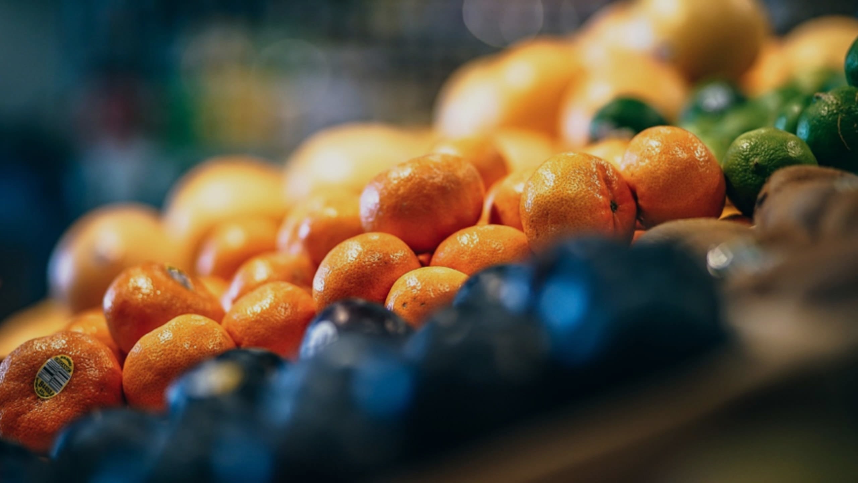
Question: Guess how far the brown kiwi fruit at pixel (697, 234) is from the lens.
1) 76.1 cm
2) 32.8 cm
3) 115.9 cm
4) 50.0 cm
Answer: 4

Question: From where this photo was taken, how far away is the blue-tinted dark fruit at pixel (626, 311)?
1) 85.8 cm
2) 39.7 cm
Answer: 2

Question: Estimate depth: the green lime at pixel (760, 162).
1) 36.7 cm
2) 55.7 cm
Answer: 2

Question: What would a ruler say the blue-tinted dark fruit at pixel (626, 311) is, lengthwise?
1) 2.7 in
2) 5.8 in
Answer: 1

